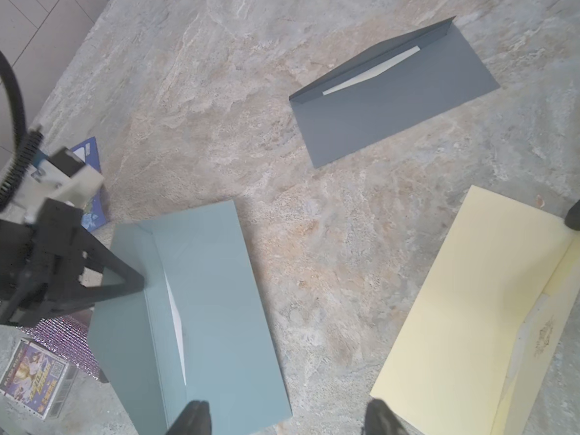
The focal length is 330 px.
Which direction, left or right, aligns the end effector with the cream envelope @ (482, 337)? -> right
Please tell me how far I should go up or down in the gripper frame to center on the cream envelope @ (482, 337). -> down 0.125 m
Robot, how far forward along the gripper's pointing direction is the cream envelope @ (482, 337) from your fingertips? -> 0.159 m
